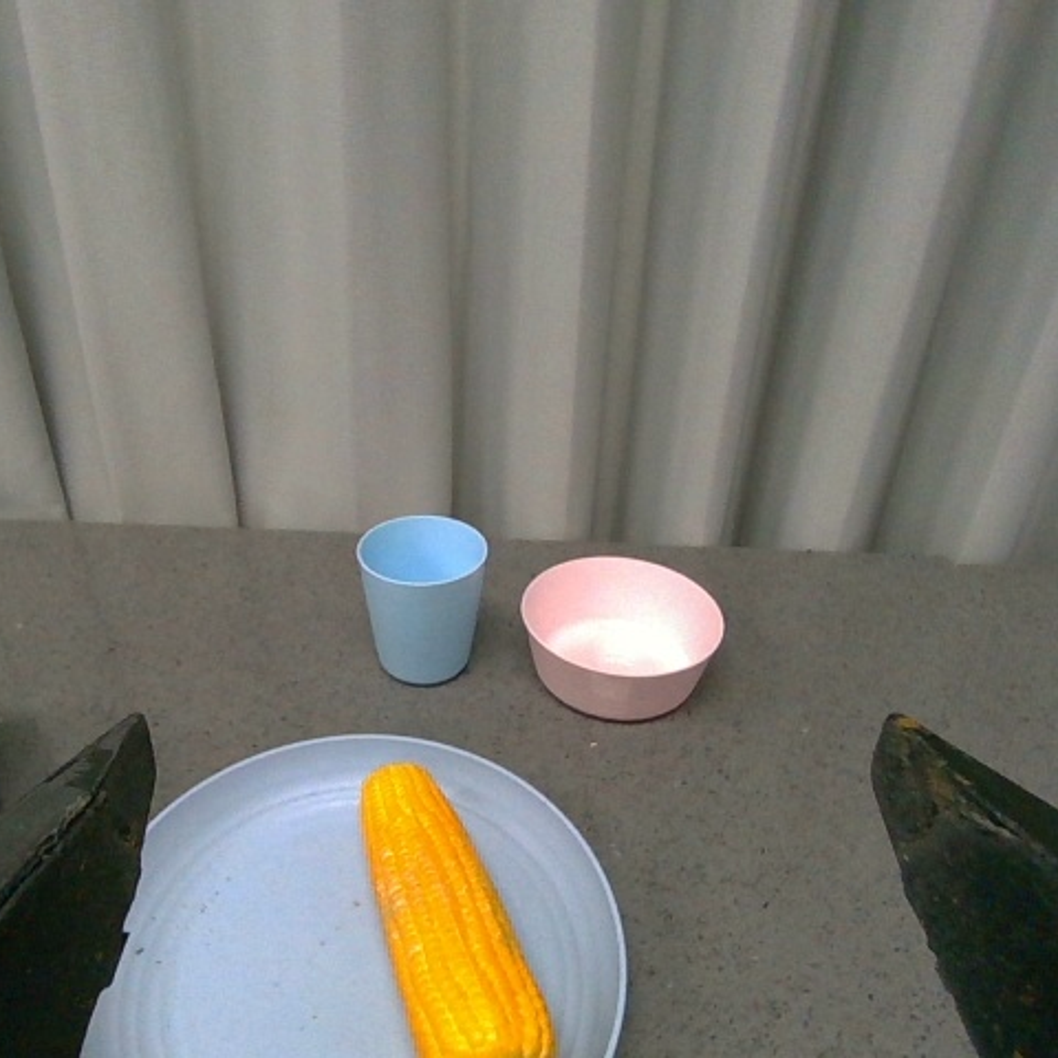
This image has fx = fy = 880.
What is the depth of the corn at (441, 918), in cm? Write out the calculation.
True size: about 4.8 cm
Edge pixels: (386, 935), (501, 902)
Size in the image = sqrt((501 - 386)^2 + (935 - 902)^2) = 120 px
Distance = focal length * true size / size in the image = 880 * 4.8 / 120 = 35.2 cm
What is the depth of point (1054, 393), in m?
0.59
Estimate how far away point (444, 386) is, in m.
0.65
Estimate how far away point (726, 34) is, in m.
0.53
